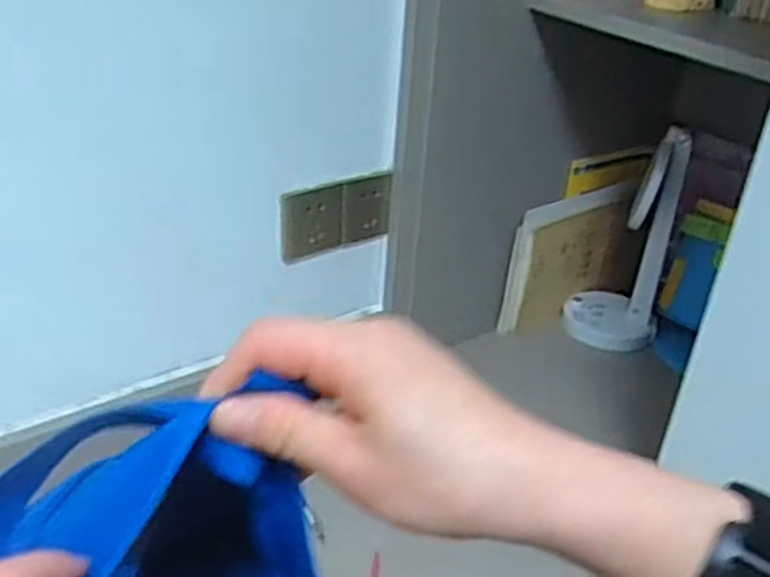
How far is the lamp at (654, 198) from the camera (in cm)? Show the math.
Edge pixels: (689, 133), (570, 336)
Real size ≈ 35.8 cm
Apparent size = √((689 - 570)² + (336 - 133)²) = 235 px
Focal length ≈ 840 px
Distance from the camera = focal length × real size / apparent size = 840 × 35.8 / 235 = 128.0 cm
